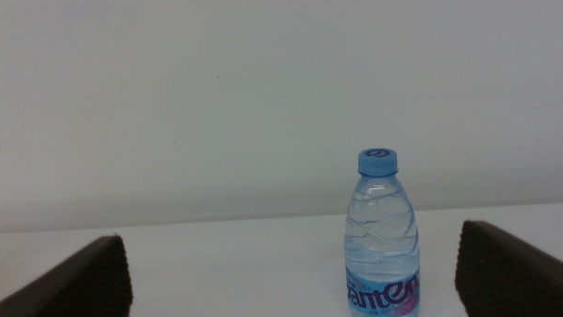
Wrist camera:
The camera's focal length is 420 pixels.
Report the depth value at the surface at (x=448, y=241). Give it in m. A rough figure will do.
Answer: 0.52 meters
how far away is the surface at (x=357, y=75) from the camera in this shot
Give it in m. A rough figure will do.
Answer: 0.59 meters
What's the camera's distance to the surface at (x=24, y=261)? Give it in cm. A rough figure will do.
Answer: 55 centimeters
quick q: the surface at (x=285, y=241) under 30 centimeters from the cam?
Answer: No
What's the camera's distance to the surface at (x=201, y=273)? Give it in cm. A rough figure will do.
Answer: 49 centimeters
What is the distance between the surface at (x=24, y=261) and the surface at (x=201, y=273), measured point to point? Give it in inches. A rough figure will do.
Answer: 10 inches
